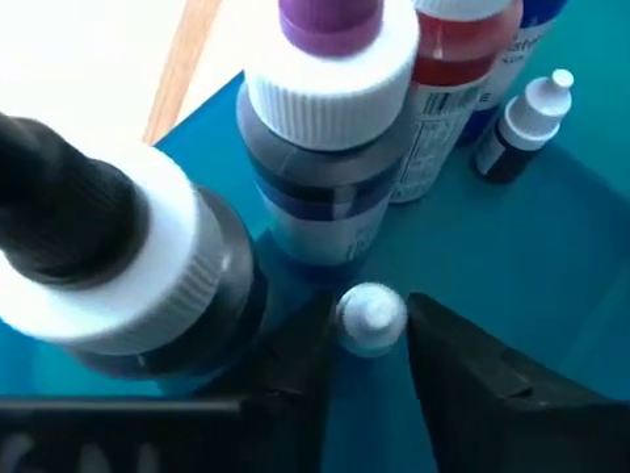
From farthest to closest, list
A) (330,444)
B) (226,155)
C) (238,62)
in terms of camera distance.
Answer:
(238,62) > (226,155) > (330,444)

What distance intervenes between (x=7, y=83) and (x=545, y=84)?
0.644ft

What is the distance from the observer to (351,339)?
0.332 feet

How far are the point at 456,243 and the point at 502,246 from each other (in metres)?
0.017

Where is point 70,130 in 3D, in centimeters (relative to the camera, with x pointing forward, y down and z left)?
(16.8, -4.1, 9.4)

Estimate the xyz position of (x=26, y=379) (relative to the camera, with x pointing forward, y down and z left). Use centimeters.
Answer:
(13.2, 4.3, 8.7)

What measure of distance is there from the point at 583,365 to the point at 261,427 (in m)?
0.138

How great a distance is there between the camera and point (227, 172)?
156 millimetres

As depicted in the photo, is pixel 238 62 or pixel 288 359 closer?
pixel 288 359

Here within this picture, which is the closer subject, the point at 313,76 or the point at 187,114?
the point at 313,76

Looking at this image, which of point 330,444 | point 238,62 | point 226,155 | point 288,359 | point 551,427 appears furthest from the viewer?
point 238,62

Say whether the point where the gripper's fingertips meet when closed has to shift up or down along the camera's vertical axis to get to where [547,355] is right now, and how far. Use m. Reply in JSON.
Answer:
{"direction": "down", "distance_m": 0.019}

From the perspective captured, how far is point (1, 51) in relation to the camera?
0.589 feet

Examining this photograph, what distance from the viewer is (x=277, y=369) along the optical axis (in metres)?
0.066

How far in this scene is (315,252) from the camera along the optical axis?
0.114 metres

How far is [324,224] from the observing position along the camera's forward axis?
9.5cm

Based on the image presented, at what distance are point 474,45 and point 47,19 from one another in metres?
0.185

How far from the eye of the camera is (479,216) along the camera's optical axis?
5.95 inches

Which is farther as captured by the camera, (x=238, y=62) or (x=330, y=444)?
(x=238, y=62)

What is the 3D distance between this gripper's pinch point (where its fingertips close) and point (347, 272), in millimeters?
27

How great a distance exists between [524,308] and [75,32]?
208mm

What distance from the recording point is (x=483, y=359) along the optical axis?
0.069m

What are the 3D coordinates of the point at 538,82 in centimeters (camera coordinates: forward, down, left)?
(11.5, -4.3, -6.3)

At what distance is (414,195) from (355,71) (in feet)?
0.289

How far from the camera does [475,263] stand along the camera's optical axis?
0.146 metres

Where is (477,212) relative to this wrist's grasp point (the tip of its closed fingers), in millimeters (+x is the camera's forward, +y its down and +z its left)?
(43, -29, -43)

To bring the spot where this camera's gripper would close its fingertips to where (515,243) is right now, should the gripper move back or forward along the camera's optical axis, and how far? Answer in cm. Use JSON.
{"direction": "forward", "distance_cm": 3.9}
